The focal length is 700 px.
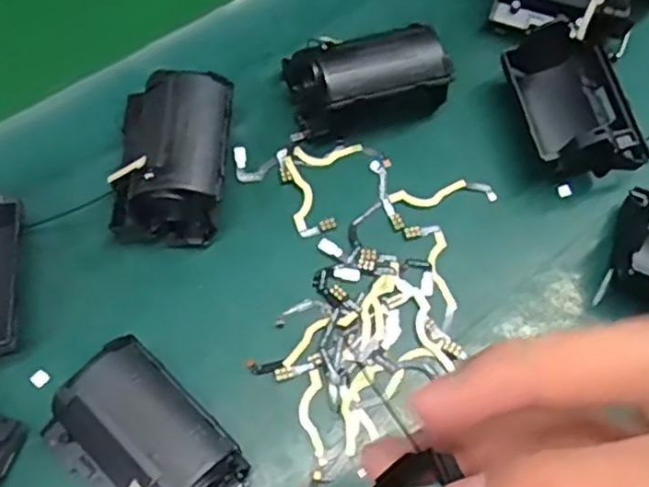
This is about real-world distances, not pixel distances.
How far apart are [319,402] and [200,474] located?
0.216ft

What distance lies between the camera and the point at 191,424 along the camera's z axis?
25.1 cm

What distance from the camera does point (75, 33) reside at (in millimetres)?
431

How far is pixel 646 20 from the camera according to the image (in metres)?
0.383

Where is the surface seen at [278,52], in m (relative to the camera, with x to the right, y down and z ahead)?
(-0.024, -0.098, 0.360)

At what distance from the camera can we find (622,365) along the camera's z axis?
14.7 cm

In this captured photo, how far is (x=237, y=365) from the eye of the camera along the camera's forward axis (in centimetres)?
29.8

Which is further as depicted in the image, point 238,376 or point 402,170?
point 402,170

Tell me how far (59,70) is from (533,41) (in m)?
0.284

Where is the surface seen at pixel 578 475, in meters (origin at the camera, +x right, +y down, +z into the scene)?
(0.047, 0.043, 0.129)

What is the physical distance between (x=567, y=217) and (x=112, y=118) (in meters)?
0.223

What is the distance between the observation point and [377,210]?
0.330 meters

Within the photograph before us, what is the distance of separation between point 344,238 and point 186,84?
9.8 cm

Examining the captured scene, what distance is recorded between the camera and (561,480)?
13.0 centimetres

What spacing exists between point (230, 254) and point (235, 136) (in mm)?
62

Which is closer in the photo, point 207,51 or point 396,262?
point 396,262

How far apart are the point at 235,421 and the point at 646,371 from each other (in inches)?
7.23

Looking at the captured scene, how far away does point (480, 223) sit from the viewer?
0.332 m

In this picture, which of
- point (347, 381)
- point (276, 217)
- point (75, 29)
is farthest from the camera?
point (75, 29)

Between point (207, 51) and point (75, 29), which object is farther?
point (75, 29)

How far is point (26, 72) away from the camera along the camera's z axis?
0.428 meters

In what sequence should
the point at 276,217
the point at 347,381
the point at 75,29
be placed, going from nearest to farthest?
the point at 347,381 → the point at 276,217 → the point at 75,29

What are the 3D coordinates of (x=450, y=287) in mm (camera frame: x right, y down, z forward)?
(57, 20, 317)
